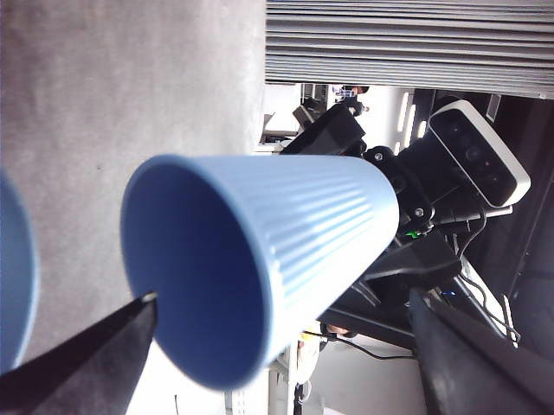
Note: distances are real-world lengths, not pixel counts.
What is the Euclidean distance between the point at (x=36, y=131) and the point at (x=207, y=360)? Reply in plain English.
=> The straight-line distance between the point at (x=36, y=131) and the point at (x=207, y=360) is 171 mm.
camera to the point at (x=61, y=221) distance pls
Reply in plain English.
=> Along the camera's viewing axis, the point at (x=61, y=221) is 246 mm out.
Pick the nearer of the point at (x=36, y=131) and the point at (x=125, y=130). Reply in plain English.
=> Of the point at (x=36, y=131) and the point at (x=125, y=130), the camera is closer to the point at (x=36, y=131).
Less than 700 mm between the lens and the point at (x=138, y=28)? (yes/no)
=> Yes
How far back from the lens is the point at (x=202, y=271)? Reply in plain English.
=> Looking through the camera, the point at (x=202, y=271) is about 140 mm away.
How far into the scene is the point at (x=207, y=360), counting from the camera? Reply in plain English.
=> Looking through the camera, the point at (x=207, y=360) is about 126 mm away.
